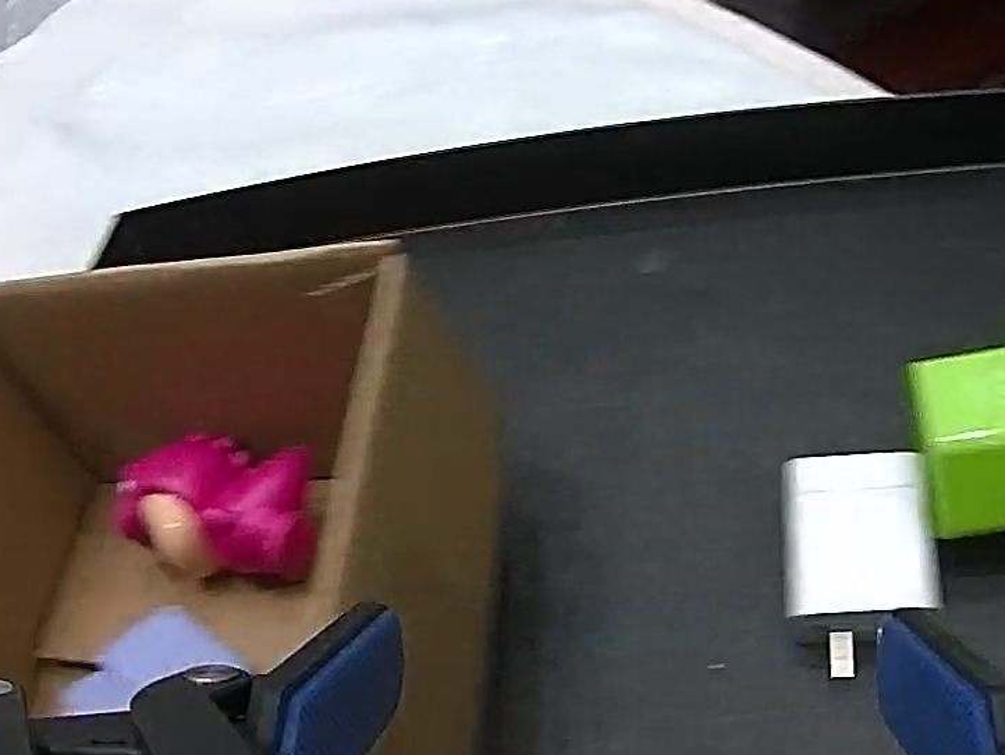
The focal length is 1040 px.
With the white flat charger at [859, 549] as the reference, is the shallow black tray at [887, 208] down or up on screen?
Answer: up
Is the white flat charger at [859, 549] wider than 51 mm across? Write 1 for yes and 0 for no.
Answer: 0
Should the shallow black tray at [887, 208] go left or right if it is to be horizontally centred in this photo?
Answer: left
